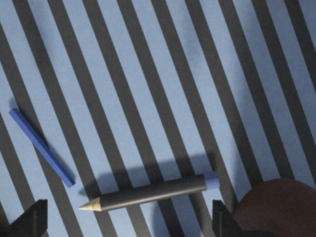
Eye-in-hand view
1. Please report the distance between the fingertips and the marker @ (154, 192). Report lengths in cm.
roughly 5.1 cm
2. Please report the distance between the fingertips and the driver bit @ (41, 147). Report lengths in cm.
roughly 9.8 cm
